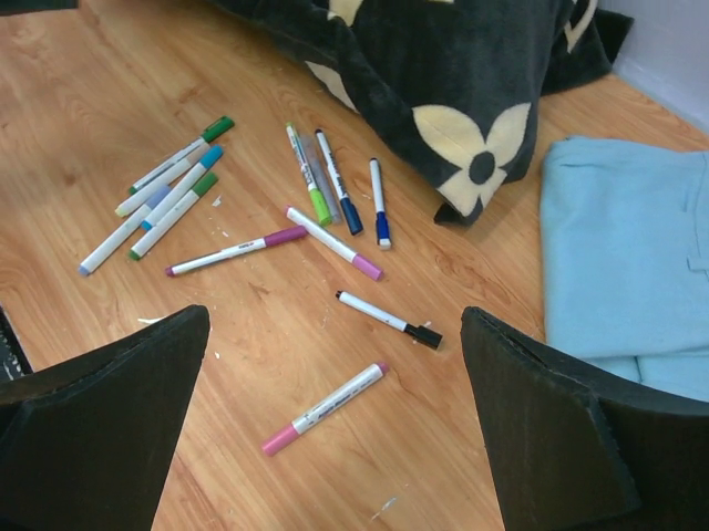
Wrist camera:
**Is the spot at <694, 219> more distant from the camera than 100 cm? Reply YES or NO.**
NO.

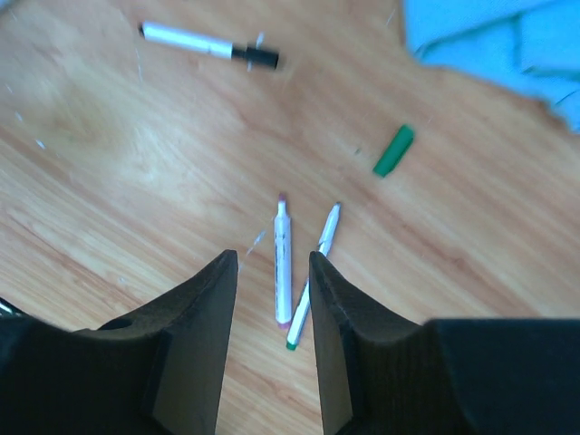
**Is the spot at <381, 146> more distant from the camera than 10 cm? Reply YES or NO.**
YES.

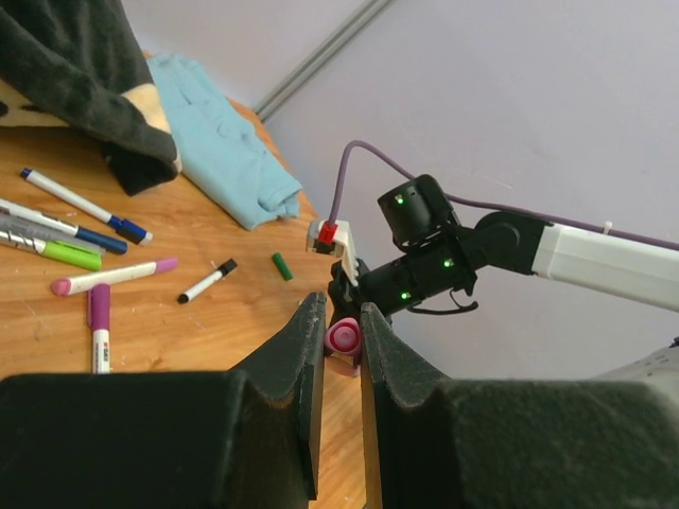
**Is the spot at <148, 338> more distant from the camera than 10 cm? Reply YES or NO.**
YES.

